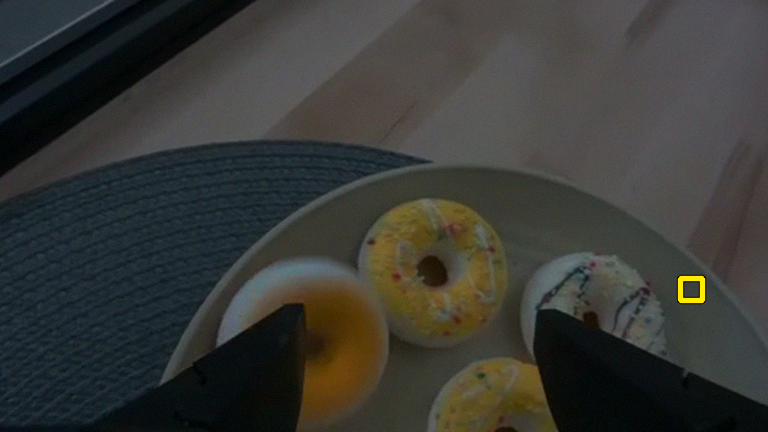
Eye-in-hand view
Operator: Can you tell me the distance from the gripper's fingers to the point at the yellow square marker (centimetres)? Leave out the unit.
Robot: 12.5
